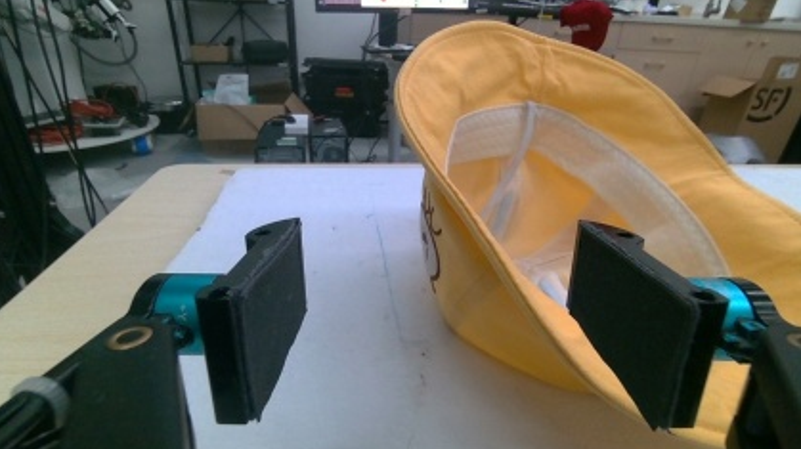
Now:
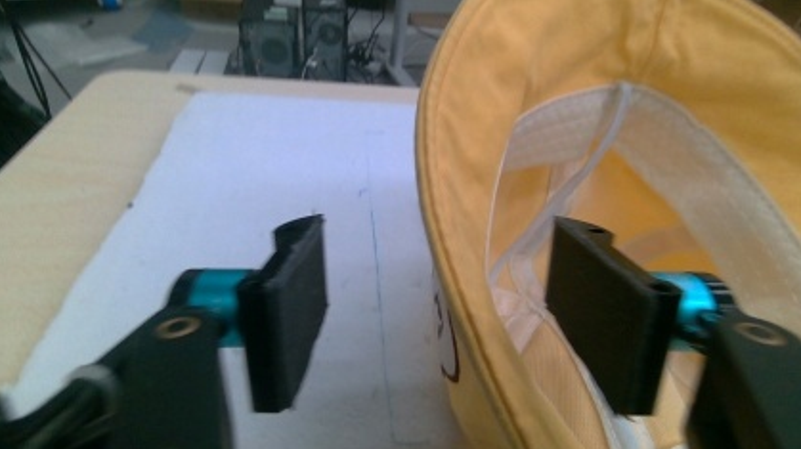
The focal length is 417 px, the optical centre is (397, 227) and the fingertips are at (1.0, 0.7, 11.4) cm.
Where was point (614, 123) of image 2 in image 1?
[529, 128]
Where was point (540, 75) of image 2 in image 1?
[469, 91]
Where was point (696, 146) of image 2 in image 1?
[591, 140]
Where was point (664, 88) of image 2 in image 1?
[558, 105]
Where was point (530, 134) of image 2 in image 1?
[472, 131]
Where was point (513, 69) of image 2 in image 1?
[450, 83]
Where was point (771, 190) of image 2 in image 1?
[644, 161]
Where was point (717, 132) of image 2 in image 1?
[601, 129]
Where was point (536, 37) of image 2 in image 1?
[462, 69]
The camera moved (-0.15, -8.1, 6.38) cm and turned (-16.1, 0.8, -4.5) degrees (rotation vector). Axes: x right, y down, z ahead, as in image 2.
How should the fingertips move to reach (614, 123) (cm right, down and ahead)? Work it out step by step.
Same point in image 1: (529, 128)
Lens distortion: small
Without the rotation = (529, 128) rotated by (16.1, -0.8, 4.5) degrees = (550, 5)
Disparity in y = 5 − 123 = -118 px
Pixels from centre = 5 − 227 = -222 px
Depth = (focal length × move down − pixels from centre × move ahead) / disparity = (417 × (-8.1) − (-222) × 6.38) / (-118) = (-3377.7 − (-1416.36)) / (-118) = -1961.34 / (-118) = 16.6 cm
Right of the camera = (x − centre x) × depth / focal length = (614 − 397) × 16.6 / 417 = 8.6 cm
Down from the camera = (y − centre y) × depth / focal length = (123 − 227) × 16.6 / 417 = -4.1 cm
From the fingertips = (right, down, depth) − fingertips = (8.6, -4.1, 16.6) − (1.0, 0.7, 11.4) = (7.6, -4.8, 5.2) cm
Between the fingers? no
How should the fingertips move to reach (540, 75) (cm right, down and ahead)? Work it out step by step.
Same point in image 1: (469, 91)
Lens distortion: small
Without the rotation = (469, 91) rotated by (16.1, -0.8, 4.5) degrees = (490, -48)
Disparity in y = -48 − 75 = -123 px
Pixels from centre = -48 − 227 = -275 px
Depth = (focal length × move down − pixels from centre × move ahead) / disparity = (417 × (-8.1) − (-275) × 6.38) / (-123) = (-3377.7 − (-1754.5)) / (-123) = -1623.2 / (-123) = 13.2 cm
Right of the camera = (x − centre x) × depth / focal length = (540 − 397) × 13.2 / 417 = 4.5 cm
Down from the camera = (y − centre y) × depth / focal length = (75 − 227) × 13.2 / 417 = -4.8 cm
From the fingertips = (right, down, depth) − fingertips = (4.5, -4.8, 13.2) − (1.0, 0.7, 11.4) = (3.5, -5.5, 1.8) cm
Between the fingers? no
